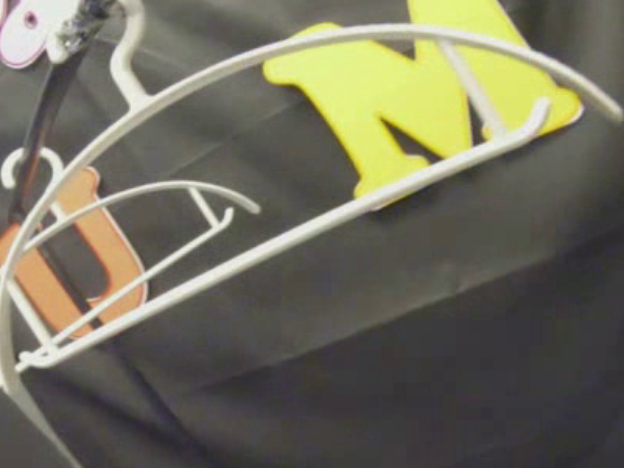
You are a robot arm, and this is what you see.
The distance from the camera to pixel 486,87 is 0.601 m.
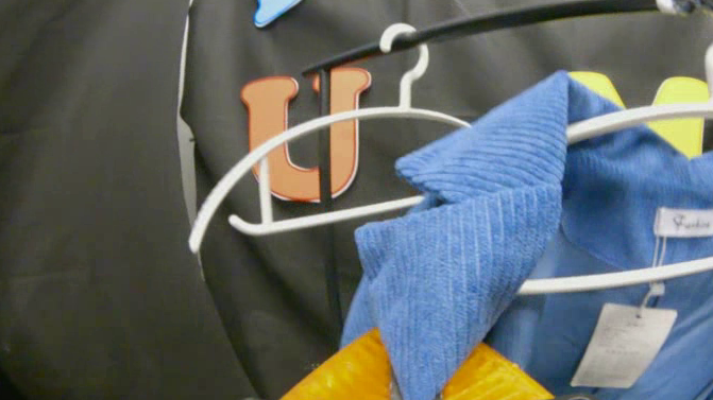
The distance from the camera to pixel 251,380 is 0.956 m.
